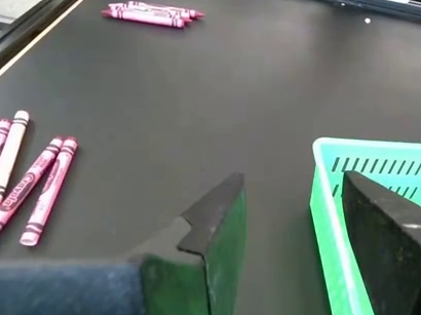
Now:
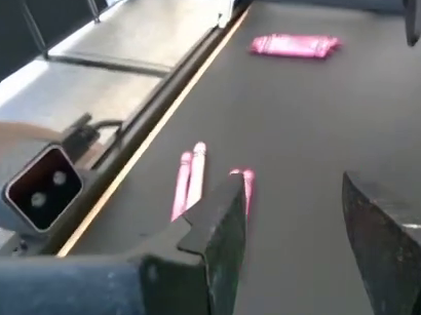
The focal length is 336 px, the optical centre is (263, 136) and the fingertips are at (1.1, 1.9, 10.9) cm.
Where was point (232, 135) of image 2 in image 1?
[64, 103]
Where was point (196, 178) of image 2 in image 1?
[11, 147]
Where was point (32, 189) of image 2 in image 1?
out of view
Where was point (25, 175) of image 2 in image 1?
out of view
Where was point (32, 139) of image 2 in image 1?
out of view
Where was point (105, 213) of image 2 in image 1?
out of view
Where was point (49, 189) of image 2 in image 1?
out of view
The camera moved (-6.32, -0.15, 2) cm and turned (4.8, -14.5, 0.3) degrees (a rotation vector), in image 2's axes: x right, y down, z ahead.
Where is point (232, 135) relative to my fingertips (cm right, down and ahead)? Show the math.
In image 1: (64, 103)
Lens distortion: small
Corrected for the turn = (64, 103) rotated by (-4.8, 14.5, -0.3) degrees = (166, 134)
Shift in x = 166 - 232 = -66 px
Pixels from centre = 166 - 263 = -97 px
Depth = (focal length * move right - pixels from centre * move ahead) / shift = (336 * (-6.32) - (-97) * 2) / (-66) = (-2123.52 - (-194)) / (-66) = -1929.52 / (-66) = 29.2 cm
Right of the camera = (x - centre x) * depth / focal length = (232 - 263) * 29.2 / 336 = -2.7 cm
Down from the camera = (y - centre y) * depth / focal length = (135 - 136) * 29.2 / 336 = -0.1 cm
From the fingertips = (right, down, depth) - fingertips = (-2.7, -0.1, 29.2) - (1.1, 1.9, 10.9) = (-3.8, -2.0, 18.3) cm
Between the fingers? no
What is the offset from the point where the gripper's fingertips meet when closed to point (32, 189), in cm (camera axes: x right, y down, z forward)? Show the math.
In image 1: out of view, so can't triangulate
Depth by eye ~ 19.4 cm
Right of the camera ~ -13.5 cm
Down from the camera ~ 3.1 cm
From the fingertips = (right, down, depth) - fingertips = (-13.5, 3.1, 19.4) - (1.1, 1.9, 10.9) = (-14.6, 1.2, 8.5) cm
Between the fingers? no
